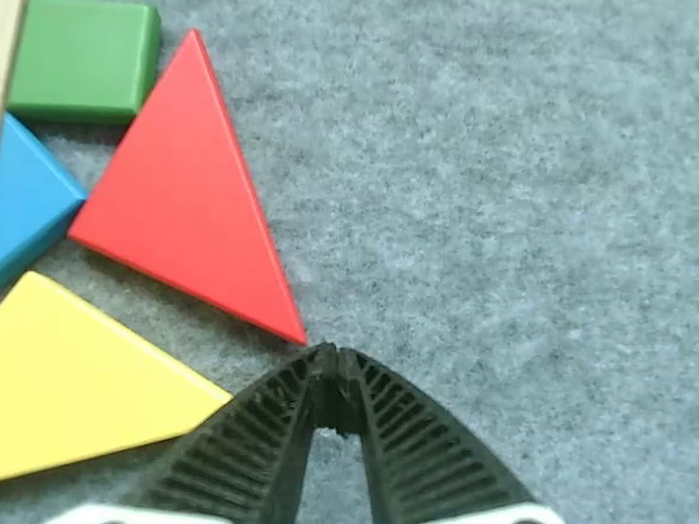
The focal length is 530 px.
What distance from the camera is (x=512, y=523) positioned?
0.072m

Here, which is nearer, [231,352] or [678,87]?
[231,352]

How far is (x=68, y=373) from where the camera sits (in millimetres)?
129

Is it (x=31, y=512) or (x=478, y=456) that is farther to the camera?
(x=31, y=512)

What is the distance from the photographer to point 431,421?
0.322 feet

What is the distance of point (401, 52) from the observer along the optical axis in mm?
162

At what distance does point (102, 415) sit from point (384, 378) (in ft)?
0.222

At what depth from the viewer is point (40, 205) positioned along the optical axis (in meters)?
0.141

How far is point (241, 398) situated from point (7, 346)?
6.7 centimetres

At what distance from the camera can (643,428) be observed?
140mm

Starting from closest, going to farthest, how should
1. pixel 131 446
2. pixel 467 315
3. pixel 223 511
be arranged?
pixel 223 511 < pixel 131 446 < pixel 467 315

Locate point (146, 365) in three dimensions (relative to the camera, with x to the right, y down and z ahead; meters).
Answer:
(-0.049, 0.025, 0.130)

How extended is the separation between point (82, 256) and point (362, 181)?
7.9 cm

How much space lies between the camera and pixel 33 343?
130 millimetres

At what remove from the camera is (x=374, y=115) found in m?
0.158

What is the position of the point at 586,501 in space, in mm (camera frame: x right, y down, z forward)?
(62, 62, 136)

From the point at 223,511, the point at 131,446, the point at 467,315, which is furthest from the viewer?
the point at 467,315

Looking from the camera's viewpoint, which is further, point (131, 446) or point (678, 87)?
point (678, 87)

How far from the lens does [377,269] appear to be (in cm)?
14.8

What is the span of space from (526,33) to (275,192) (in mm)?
94

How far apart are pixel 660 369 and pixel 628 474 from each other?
0.030 metres

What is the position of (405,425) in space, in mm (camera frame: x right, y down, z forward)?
(10, 30, 95)

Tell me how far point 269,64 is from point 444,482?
12.7 cm
